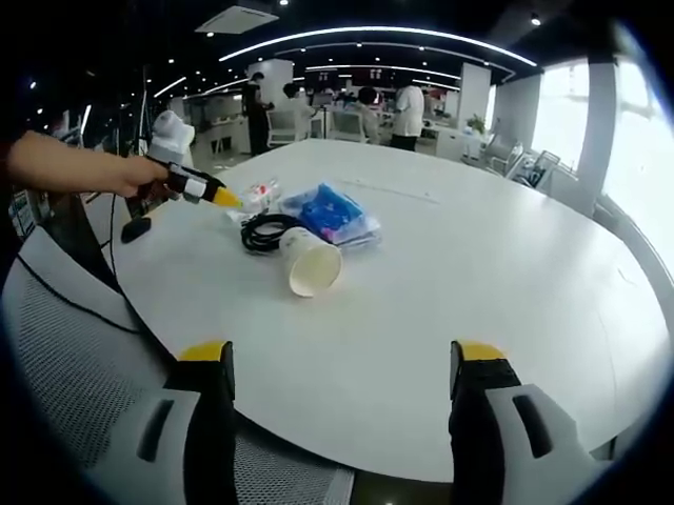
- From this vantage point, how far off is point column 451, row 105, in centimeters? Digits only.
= 406.0
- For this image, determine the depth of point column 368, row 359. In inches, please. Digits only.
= 8.4
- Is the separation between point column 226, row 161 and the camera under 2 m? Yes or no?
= no
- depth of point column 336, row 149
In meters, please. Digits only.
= 0.924
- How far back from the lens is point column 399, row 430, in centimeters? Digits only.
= 14.8
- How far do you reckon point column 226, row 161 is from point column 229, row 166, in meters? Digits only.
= 0.412
